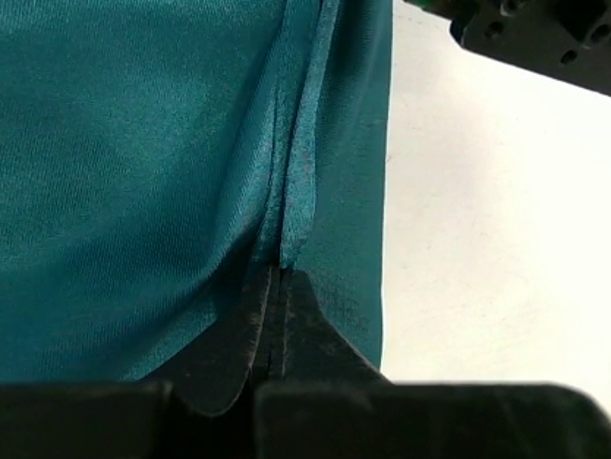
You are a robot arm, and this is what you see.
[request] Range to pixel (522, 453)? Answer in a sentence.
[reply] The camera is 3.2 cm from pixel (522, 453).
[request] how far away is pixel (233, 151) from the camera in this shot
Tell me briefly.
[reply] 14.5 cm from the camera.
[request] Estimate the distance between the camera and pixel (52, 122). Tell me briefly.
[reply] Roughly 11.8 cm.
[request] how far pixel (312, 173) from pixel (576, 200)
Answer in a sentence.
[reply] It's about 16.7 cm.
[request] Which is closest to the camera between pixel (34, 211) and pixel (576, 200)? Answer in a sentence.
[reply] Pixel (34, 211) is nearer.
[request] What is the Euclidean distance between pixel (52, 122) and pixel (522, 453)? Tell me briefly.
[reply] Straight line: 11.3 cm.
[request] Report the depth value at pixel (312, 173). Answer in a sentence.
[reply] I'd estimate 14.9 cm.
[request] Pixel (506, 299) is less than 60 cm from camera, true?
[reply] yes
